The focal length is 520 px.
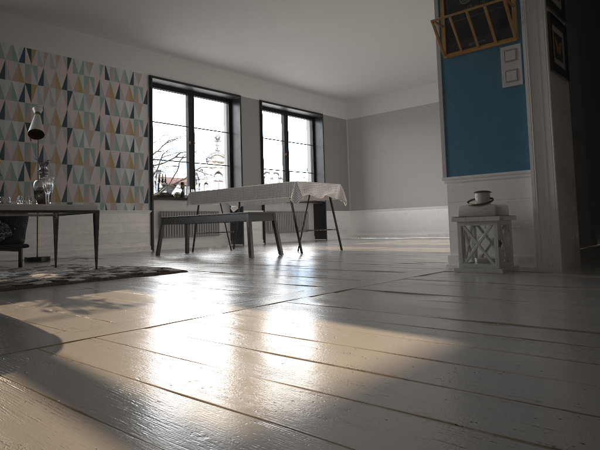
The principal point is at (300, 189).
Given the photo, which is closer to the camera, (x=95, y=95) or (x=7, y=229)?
(x=7, y=229)

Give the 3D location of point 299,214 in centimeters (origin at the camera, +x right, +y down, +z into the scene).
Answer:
(-2, 49, 1038)

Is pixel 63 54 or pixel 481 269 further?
pixel 63 54

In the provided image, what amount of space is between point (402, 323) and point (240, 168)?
25.0 ft

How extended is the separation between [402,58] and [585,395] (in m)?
8.14

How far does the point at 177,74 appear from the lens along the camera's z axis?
8.18 m

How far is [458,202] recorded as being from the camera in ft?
11.3

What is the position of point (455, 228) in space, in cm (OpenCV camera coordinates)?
(103, 26, 344)

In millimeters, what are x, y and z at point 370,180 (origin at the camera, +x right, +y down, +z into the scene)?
(1505, -188, 11052)

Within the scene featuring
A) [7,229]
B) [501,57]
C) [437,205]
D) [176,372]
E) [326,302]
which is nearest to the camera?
[176,372]

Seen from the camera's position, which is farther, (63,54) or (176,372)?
(63,54)

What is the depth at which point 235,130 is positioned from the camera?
30.0 feet

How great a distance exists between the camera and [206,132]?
47914mm

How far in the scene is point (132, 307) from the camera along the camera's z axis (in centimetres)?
205

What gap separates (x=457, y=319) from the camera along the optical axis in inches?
62.8

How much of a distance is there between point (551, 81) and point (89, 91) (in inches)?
234

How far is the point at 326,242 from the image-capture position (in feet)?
29.0

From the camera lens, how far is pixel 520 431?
2.41ft

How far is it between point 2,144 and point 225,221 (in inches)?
118

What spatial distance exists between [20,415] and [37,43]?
677 centimetres

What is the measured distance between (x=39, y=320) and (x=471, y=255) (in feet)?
7.46

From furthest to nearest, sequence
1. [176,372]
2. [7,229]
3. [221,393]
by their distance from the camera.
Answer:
[7,229] > [176,372] > [221,393]

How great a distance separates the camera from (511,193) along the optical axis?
10.5ft
